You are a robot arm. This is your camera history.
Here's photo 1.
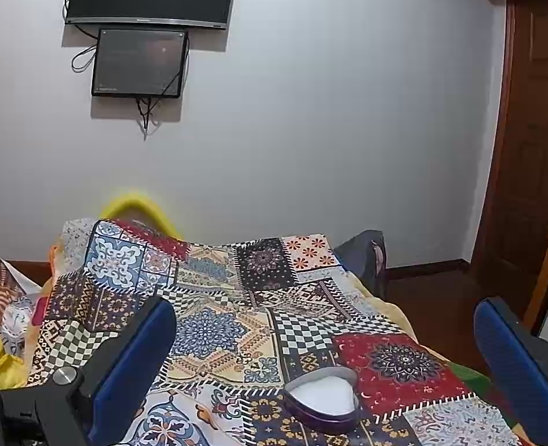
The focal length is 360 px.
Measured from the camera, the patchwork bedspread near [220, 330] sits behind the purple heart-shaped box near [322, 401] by fifteen centimetres.
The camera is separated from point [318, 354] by fifty-two centimetres.
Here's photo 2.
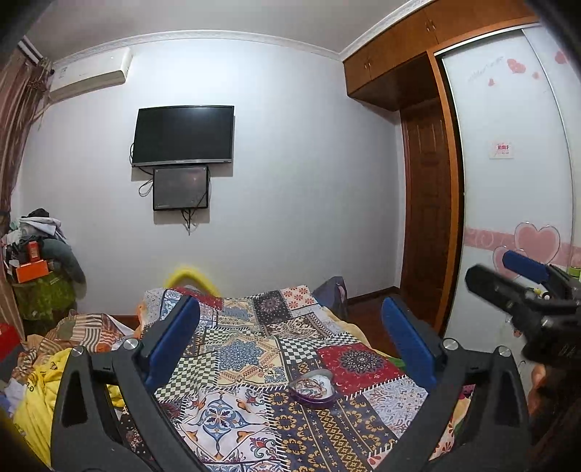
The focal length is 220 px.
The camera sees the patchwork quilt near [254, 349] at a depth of fifty-three centimetres.
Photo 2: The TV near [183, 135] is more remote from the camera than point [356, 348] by seventy-four centimetres.
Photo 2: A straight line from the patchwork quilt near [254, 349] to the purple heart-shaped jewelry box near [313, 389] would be twenty-one centimetres long.
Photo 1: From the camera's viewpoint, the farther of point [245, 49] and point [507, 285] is point [507, 285].
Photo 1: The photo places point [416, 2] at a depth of one hundred fifty-six centimetres.
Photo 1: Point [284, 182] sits one hundred sixty-nine centimetres from the camera.
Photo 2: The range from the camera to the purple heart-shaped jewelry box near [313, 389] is thirty-eight centimetres.
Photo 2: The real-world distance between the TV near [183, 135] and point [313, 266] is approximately one hundred forty-one centimetres.
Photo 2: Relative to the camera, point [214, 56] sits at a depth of one hundred thirty-one centimetres.
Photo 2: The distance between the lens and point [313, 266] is one hundred eighty-three centimetres.
